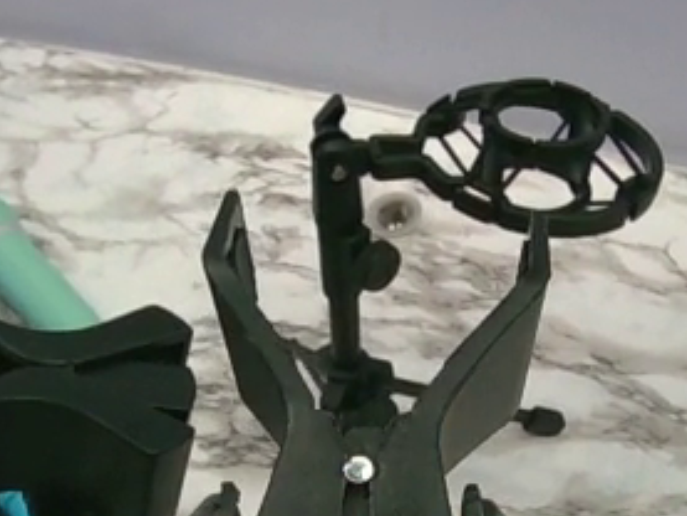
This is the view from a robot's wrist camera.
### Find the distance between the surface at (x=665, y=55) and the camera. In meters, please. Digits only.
0.665

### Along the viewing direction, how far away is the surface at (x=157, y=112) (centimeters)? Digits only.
76.4

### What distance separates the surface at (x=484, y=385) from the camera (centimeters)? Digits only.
16.7

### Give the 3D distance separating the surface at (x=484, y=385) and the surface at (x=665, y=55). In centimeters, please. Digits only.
55.6

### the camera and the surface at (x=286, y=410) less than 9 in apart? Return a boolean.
True

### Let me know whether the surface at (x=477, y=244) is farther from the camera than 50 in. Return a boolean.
False

